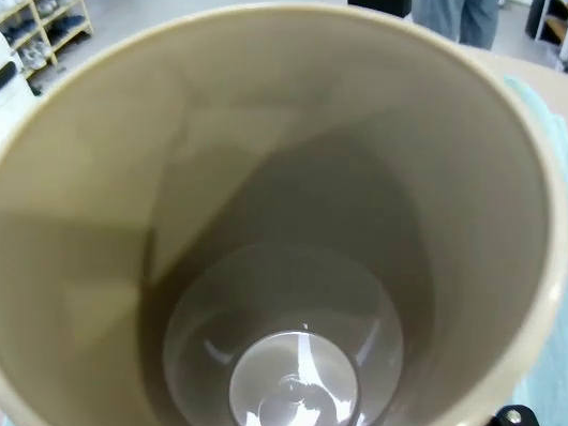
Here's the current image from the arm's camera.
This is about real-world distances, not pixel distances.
Straight-line distance, point (126, 32) to point (15, 33): 2.9 feet.
Point (170, 10) lies at a distance from point (499, 19) of about 8.7 feet.
The camera is separated from point (549, 29) by 6.9 feet.
